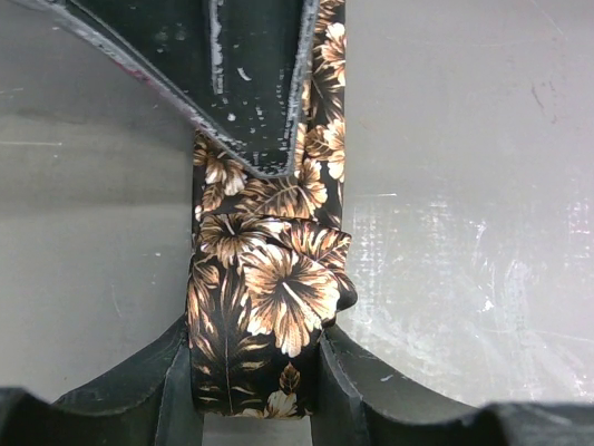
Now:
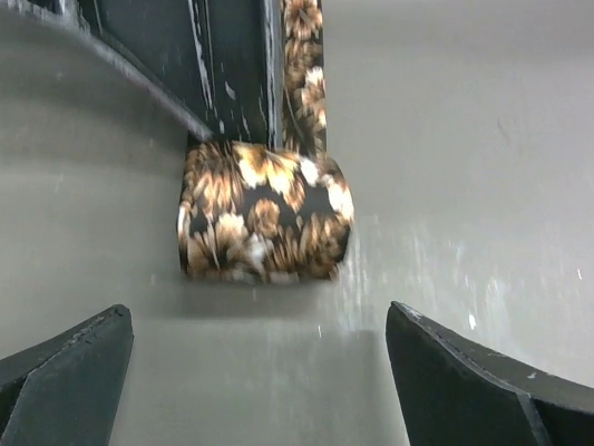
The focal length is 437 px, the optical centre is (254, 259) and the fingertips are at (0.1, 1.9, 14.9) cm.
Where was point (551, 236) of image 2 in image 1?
[579, 216]
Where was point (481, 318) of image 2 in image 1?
[498, 302]
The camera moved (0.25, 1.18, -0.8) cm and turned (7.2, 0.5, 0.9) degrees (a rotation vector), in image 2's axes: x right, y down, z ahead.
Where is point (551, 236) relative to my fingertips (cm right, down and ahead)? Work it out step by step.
Same point in image 1: (579, 216)
Lens distortion: small
With the camera's turn undone = (579, 216) rotated by (-7.2, -0.5, -0.9) degrees = (571, 266)
Parallax in y = 266 - 236 = 30 px
Pixels from centre = 266 - 259 = 7 px
Depth = (focal length · move down - pixels from centre · move ahead) / parallax = (437 · 1.18 - 7 · (-0.8)) / 30 = (515.66 - (-5.6)) / 30 = 521.26 / 30 = 17.4 cm
Right of the camera ≈ 12.0 cm
Down from the camera ≈ -0.9 cm
From the fingertips = (right, down, depth) - fingertips = (12.0, -0.9, 17.4) - (0.1, 1.9, 14.9) = (11.9, -2.8, 2.5) cm
Between the fingers? no
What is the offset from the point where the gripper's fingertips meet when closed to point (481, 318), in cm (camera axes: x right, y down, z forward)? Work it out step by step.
Same point in image 1: (498, 302)
Lens distortion: small
With the camera's turn undone = (498, 302) rotated by (-7.2, -0.5, -0.9) degrees = (499, 354)
Parallax in y = 354 - 318 = 36 px
Pixels from centre = 354 - 259 = 95 px
Depth = (focal length · move down - pixels from centre · move ahead) / parallax = (437 · 1.18 - 95 · (-0.8)) / 36 = (515.66 - (-76)) / 36 = 591.66 / 36 = 16.4 cm
Right of the camera = (x - centre x) · depth / focal length = (481 - 254) · 16.4 / 437 = 8.5 cm
Down from the camera = (y - centre y) · depth / focal length = (318 - 259) · 16.4 / 437 = 2.2 cm
From the fingertips = (right, down, depth) - fingertips = (8.5, 2.2, 16.4) - (0.1, 1.9, 14.9) = (8.4, 0.3, 1.5) cm
Between the fingers? no
